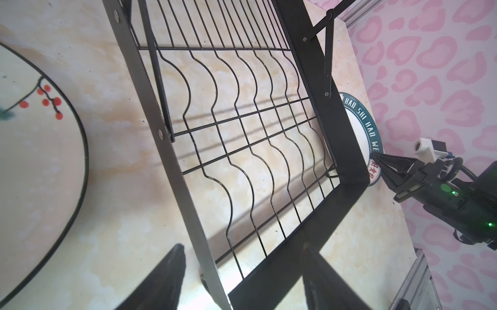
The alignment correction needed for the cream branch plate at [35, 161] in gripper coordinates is 15.4 centimetres left and 2.5 centimetres up.
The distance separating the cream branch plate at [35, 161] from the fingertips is 16.6 centimetres.
